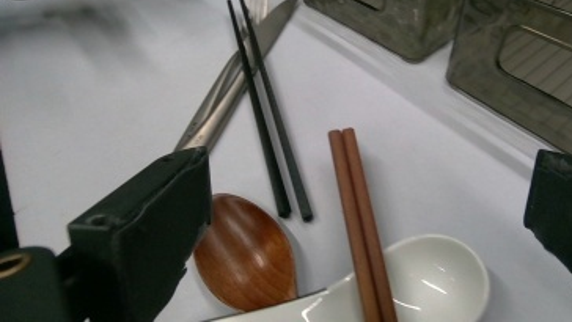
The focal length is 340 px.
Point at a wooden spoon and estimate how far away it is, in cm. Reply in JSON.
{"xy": [244, 256], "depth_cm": 16.0}
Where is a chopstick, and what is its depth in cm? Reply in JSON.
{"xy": [354, 197], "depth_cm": 16.8}
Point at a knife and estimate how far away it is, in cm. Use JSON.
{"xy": [211, 117], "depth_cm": 23.4}
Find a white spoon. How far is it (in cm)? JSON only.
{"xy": [437, 275], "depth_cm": 14.6}
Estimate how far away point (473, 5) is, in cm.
19.2
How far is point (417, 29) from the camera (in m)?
0.24
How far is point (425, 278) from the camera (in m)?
0.15
